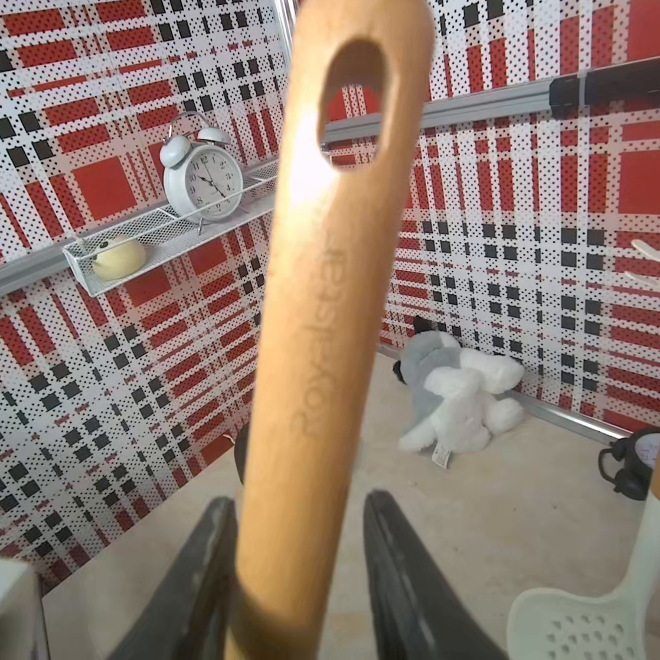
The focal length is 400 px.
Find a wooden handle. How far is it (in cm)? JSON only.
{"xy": [365, 23], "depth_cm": 5.2}
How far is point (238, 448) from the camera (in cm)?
63.1
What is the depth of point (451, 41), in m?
0.536
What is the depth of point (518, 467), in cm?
57.3
